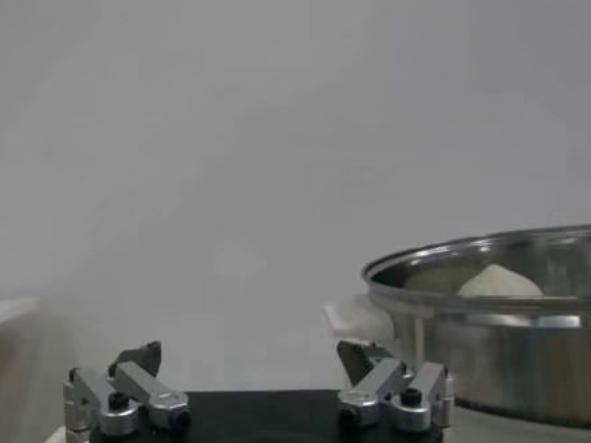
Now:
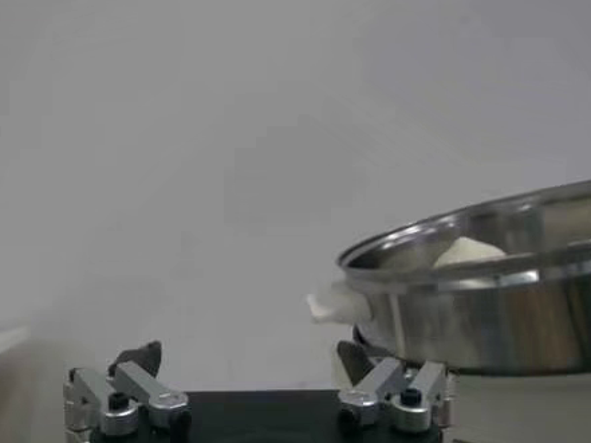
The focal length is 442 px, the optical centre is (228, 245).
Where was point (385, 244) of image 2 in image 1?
[412, 261]
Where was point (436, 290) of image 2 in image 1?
[465, 320]
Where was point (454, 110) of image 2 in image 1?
[496, 129]
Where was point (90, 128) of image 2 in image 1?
[119, 103]
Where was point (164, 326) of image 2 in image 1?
[170, 313]
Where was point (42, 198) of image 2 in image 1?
[62, 169]
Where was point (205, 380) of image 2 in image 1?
[205, 372]
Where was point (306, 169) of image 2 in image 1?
[334, 172]
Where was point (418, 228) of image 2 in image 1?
[449, 249]
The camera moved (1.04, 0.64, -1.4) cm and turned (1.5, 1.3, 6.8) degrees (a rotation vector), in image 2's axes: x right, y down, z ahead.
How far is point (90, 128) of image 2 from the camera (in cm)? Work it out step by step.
In image 1: (119, 103)
Lens distortion: small
Without the rotation = (119, 103) rotated by (-1.5, -1.3, -6.8) degrees = (94, 129)
Disparity in x = 94 - 90 = 4 px, too small to triangulate
Depth ~ 69.1 cm
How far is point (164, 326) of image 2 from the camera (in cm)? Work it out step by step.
In image 1: (170, 313)
Lens distortion: small
Without the rotation = (170, 313) rotated by (-1.5, -1.3, -6.8) degrees = (169, 332)
Disparity in y = 332 - 326 = 6 px, too small to triangulate
Depth ~ 70.5 cm
